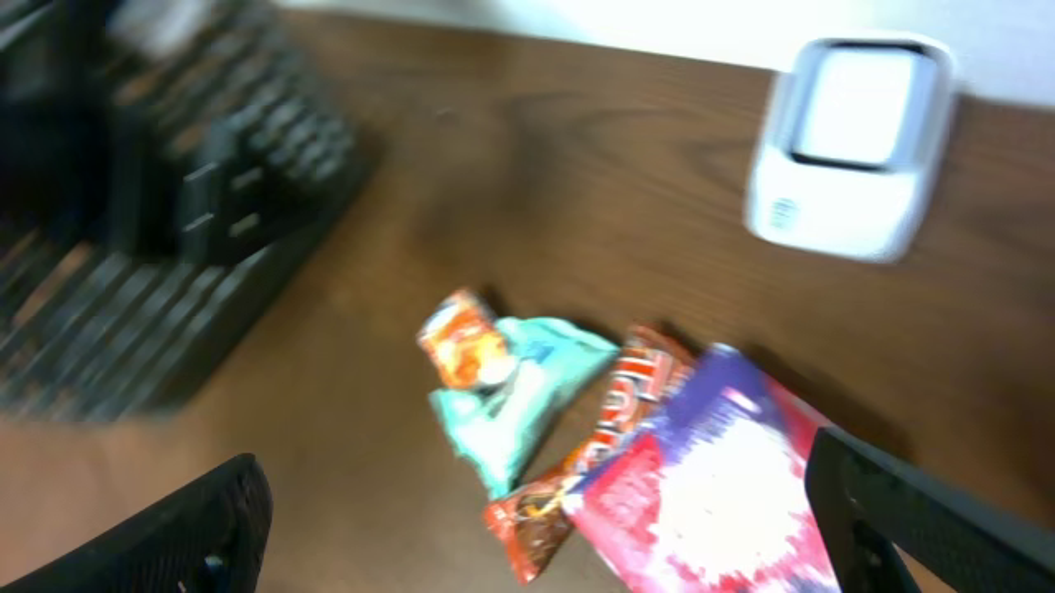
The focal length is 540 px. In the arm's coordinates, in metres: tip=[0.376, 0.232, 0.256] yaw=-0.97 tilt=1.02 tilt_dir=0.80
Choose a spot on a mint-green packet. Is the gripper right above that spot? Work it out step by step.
Mint-green packet: pixel (497, 422)
Spot straight below the gripper: (660, 588)
Error right in the picture ≈ -0.088 m
Error up in the picture ≈ 0.093 m
Picture right, in the arm's axes = (cos(yaw), sin(yaw)) = (cos(-0.97), sin(-0.97)) = (0.565, -0.825)
Picture up, in the arm's axes = (-sin(yaw), cos(yaw)) = (0.825, 0.565)
Move = error right × picture right + error up × picture up = -0.088 × (0.565, -0.825) + 0.093 × (0.825, 0.565) = (0.027, 0.125) m
Goal = tip + move = (0.376, 0.232) + (0.027, 0.125) = (0.403, 0.357) m
Length of the move = √(0.027² + 0.125²) = 0.128 m
Lined up (within 0.02 m)? 0.128 ≥ 0.02, so no
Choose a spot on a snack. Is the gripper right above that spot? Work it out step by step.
Snack: pixel (525, 519)
Spot straight below the gripper: (660, 588)
Error right in the picture ≈ -0.074 m
Error up in the picture ≈ 0.036 m
Picture right, in the arm's axes = (cos(yaw), sin(yaw)) = (cos(-0.97), sin(-0.97)) = (0.565, -0.825)
Picture up, in the arm's axes = (-sin(yaw), cos(yaw)) = (0.825, 0.565)
Move = error right × picture right + error up × picture up = -0.074 × (0.565, -0.825) + 0.036 × (0.825, 0.565) = (-0.012, 0.081) m
Goal = tip + move = (0.376, 0.232) + (-0.012, 0.081) = (0.364, 0.313) m
Length of the move = √((-0.012)² + 0.081²) = 0.082 m
Lined up (within 0.02 m)? 0.082 ≥ 0.02, so no
